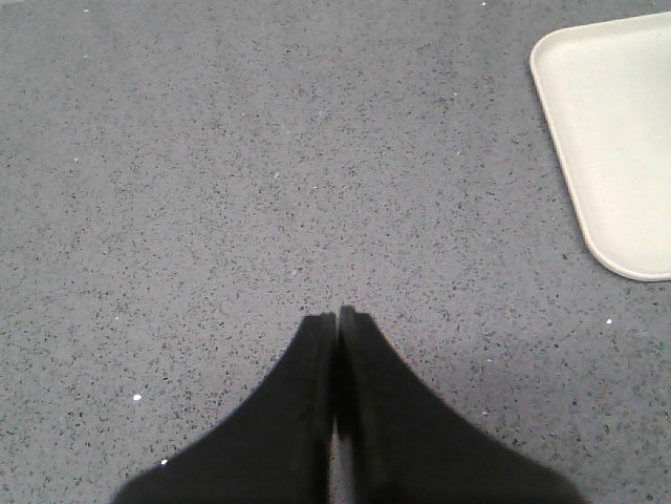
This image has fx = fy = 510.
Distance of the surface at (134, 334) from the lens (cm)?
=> 36.6 cm.
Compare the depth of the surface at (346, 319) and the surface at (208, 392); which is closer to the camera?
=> Should be the surface at (346, 319).
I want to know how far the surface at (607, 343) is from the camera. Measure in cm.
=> Roughly 30.7 cm.
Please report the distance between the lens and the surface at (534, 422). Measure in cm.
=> About 29.3 cm.
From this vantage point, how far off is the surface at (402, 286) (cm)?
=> Estimated at 34.8 cm.
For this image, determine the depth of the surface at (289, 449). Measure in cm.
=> The camera is 6.6 cm from the surface at (289, 449).
